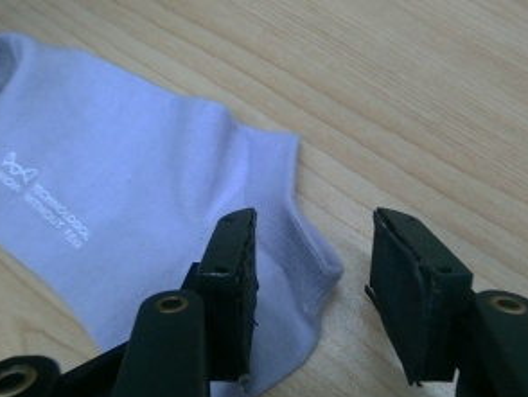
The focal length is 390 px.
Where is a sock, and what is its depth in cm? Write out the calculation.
Location: (96, 166)
Opposite edges: (54, 289), (230, 115)
Size in pixels = sqrt((230 - 54)^2 + (289 - 115)^2) = 247 px
Real size ≈ 8.3 cm
Depth = focal length * real size / size in pixels = 390 * 8.3 / 247 = 13.1 cm
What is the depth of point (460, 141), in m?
0.137
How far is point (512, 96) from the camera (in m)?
0.143
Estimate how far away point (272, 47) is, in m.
0.163
